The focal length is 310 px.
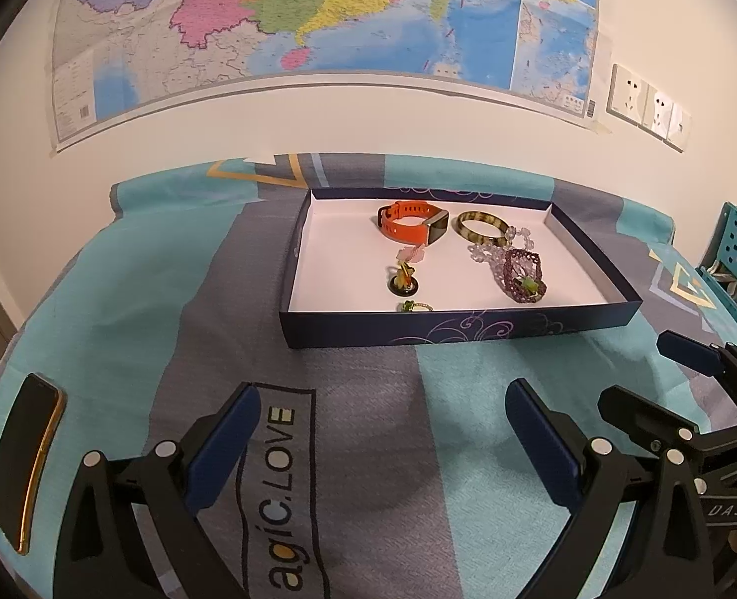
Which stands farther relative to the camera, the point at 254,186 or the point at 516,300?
the point at 254,186

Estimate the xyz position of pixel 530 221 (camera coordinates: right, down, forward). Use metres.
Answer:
(0.202, -0.098, 0.336)

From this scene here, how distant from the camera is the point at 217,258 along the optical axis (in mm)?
258

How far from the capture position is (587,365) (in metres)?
0.182

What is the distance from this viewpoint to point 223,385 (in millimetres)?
165

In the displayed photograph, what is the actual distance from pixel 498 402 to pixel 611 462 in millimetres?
116

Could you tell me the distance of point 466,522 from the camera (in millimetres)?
113

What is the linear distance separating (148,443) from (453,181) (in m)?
0.416

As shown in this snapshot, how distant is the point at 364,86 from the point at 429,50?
9.5cm

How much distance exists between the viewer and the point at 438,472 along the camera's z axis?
13.5cm

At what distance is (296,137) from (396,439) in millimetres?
364

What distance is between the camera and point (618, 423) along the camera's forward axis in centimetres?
9.4

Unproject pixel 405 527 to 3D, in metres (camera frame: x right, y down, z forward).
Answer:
(0.016, 0.106, 0.113)

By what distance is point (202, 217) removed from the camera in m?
0.325

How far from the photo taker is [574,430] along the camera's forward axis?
6.9 centimetres

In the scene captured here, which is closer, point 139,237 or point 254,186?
point 139,237

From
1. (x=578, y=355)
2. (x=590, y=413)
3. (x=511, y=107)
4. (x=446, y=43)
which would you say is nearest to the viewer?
(x=590, y=413)
